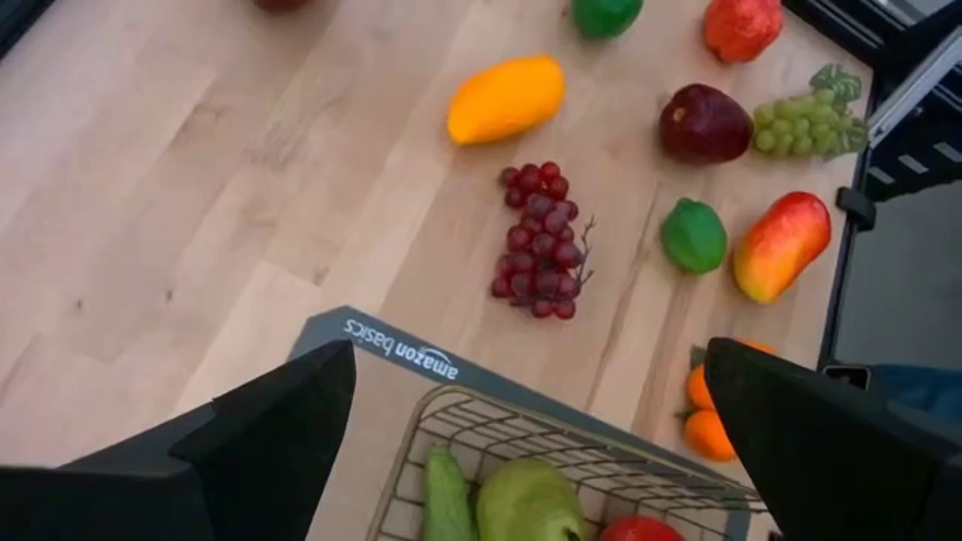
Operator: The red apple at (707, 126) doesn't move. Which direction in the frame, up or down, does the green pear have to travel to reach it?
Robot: Up.
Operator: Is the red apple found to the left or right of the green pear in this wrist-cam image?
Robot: Right.
